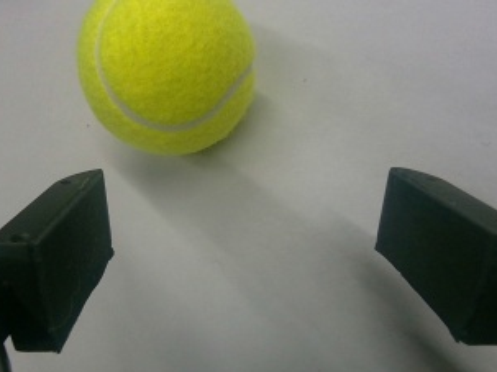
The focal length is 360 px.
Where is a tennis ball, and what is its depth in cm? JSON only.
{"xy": [164, 49], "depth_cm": 10.5}
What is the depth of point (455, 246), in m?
0.072
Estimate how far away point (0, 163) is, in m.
0.199
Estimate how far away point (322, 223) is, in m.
0.126
